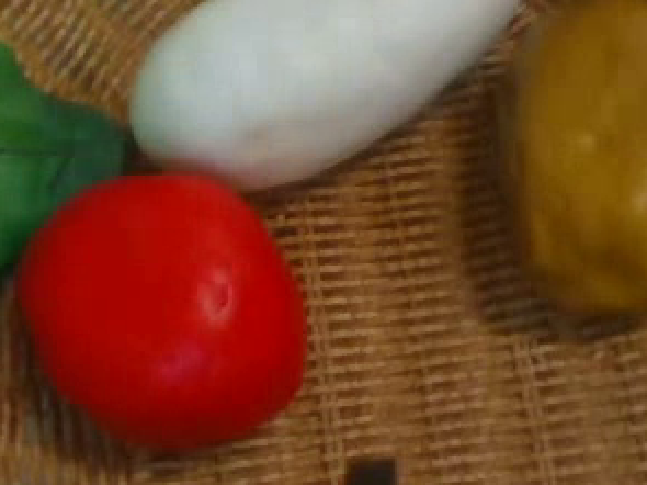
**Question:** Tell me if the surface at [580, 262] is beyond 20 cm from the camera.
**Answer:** yes

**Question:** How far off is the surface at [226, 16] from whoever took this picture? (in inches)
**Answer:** I'd estimate 14.6 in.

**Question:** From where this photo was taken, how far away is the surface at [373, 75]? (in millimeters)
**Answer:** Roughly 369 mm from the viewpoint.

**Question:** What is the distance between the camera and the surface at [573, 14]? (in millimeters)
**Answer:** Maybe 367 mm.

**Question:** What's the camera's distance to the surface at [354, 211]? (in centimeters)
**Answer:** Approximately 40.8 cm.

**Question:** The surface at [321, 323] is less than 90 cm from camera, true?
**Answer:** yes

